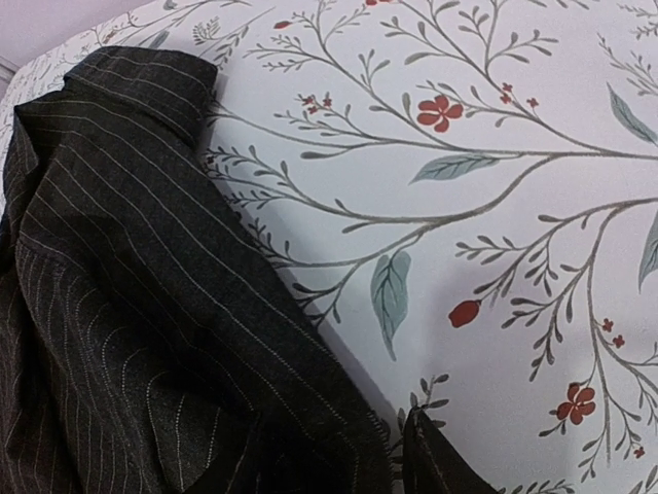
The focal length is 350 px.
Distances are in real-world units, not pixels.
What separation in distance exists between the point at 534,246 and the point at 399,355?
53mm

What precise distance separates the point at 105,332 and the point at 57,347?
1.77 inches

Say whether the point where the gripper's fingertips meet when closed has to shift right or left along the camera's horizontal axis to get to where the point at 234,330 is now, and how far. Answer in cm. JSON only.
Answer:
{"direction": "left", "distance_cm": 3.3}

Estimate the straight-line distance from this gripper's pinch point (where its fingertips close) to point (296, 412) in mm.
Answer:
13

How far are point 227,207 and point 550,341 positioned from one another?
4.55 inches

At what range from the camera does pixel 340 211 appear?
118 mm

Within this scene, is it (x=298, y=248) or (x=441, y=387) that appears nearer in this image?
(x=441, y=387)

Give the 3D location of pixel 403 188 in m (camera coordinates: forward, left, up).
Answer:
(0.112, -0.024, 0.018)

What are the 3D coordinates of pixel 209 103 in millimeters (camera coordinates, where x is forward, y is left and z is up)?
(148, 57, 66)

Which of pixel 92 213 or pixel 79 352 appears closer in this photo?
pixel 79 352

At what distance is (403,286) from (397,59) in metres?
0.088

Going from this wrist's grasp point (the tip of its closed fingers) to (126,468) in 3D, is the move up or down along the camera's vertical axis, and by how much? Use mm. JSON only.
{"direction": "down", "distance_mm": 55}

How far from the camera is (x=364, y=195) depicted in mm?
116

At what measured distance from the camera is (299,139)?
13.0 cm

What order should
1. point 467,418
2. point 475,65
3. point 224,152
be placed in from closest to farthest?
point 467,418 → point 475,65 → point 224,152

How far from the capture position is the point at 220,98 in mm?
151

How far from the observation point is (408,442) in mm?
86

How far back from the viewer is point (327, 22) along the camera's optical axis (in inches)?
5.48

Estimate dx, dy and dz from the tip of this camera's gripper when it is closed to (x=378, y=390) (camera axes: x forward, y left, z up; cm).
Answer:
(0.9, -1.4, 0.7)

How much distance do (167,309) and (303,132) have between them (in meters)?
0.085

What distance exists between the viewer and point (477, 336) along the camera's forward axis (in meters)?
0.095

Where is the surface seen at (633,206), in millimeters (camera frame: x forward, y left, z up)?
(84, -99, 13)

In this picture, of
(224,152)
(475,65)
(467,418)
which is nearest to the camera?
(467,418)

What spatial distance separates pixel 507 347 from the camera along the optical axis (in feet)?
0.301

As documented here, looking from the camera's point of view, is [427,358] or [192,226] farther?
[192,226]

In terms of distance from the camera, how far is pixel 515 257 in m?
0.096

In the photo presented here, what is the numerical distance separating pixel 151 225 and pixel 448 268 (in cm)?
11.3
